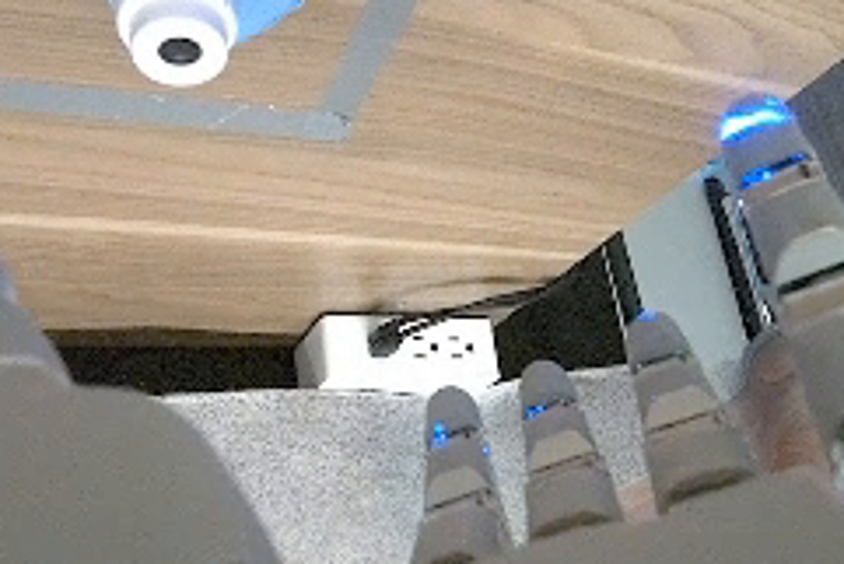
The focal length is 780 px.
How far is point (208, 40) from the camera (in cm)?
22.4
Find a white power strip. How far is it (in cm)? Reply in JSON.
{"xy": [446, 359], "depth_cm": 57.4}
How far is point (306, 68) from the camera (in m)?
0.32
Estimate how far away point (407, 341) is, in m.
0.56
